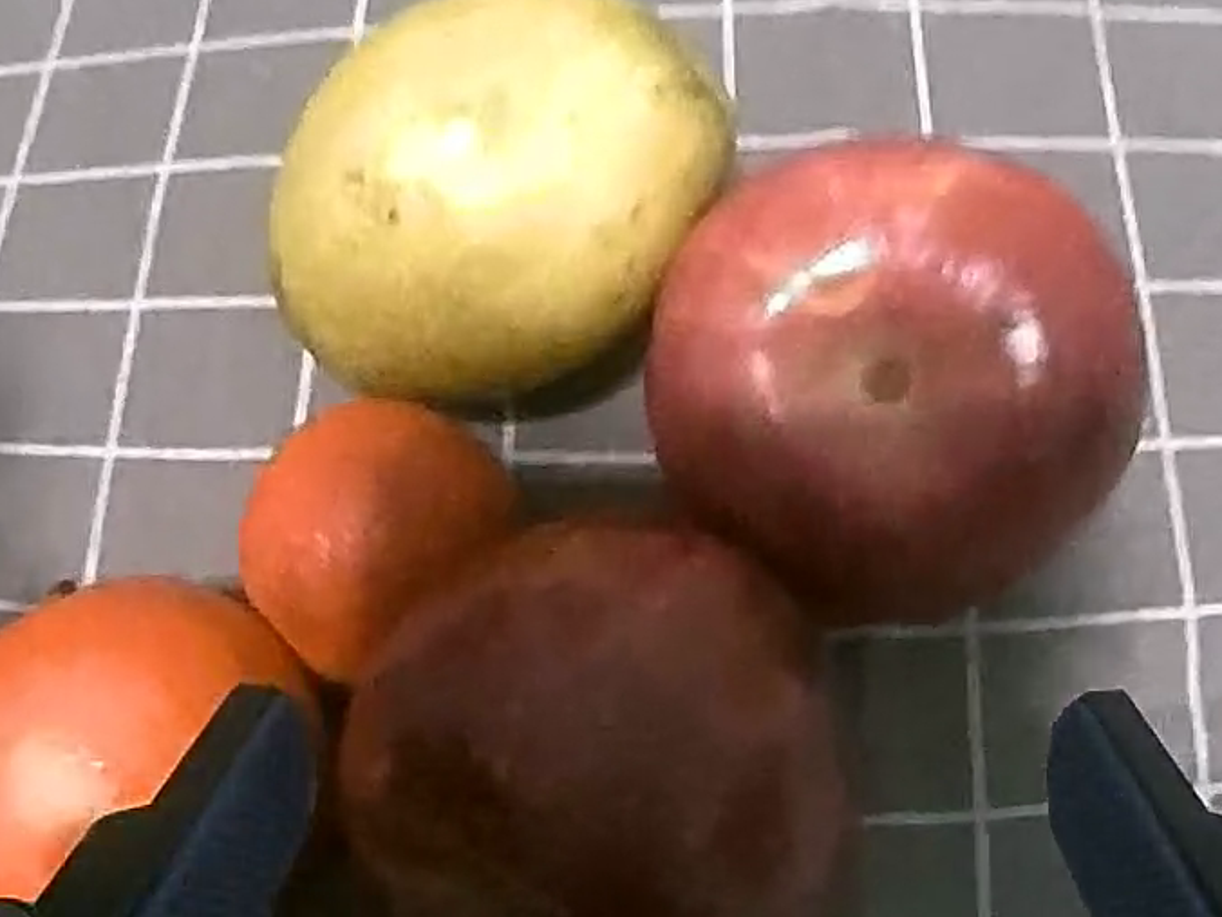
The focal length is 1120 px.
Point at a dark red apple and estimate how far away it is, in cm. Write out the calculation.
Pixel: (895, 344)
Edges: (705, 217), (1088, 515)
Size in the image = √((1088 - 705)² + (515 - 217)²) = 485 px
True size ≈ 6.7 cm
Depth = focal length · true size / size in the image = 1120 · 6.7 / 485 = 15.5 cm
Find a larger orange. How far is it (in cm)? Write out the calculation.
Pixel: (384, 498)
Edges: (262, 612), (461, 427)
Size in the image = √((461 - 262)² + (612 - 427)²) = 272 px
True size ≈ 4.1 cm
Depth = focal length · true size / size in the image = 1120 · 4.1 / 272 = 16.9 cm
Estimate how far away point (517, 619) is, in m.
0.12
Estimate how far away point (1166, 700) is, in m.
0.18
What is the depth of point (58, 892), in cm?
7.3
